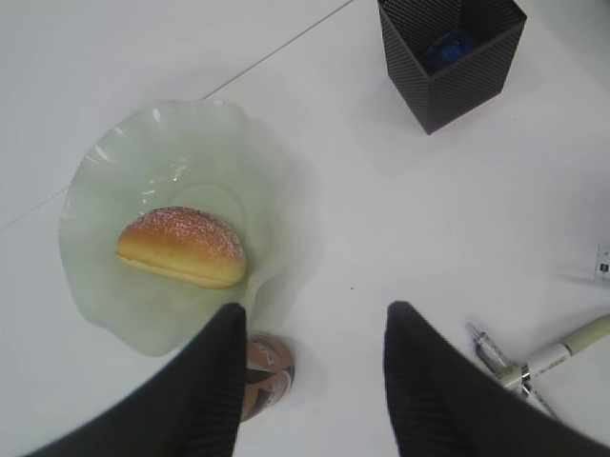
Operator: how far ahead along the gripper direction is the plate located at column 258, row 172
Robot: 11.9in.
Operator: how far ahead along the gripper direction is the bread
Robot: 9.5in.
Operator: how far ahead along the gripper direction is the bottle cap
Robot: 6.5in.
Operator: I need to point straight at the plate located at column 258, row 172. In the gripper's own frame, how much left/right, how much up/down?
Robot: 1.8in to the left, then 1.7in down.
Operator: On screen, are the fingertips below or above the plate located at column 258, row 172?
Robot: Below.
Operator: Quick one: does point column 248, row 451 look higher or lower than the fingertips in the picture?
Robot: Lower.
